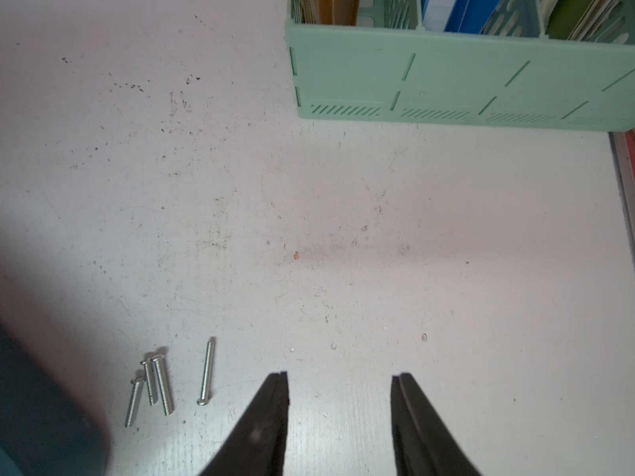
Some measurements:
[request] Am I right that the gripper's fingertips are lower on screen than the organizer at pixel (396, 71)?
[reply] Yes
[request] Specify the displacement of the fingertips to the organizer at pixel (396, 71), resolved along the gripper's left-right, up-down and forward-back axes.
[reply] Right: 3.5 cm, up: 10.2 cm and forward: 16.1 cm
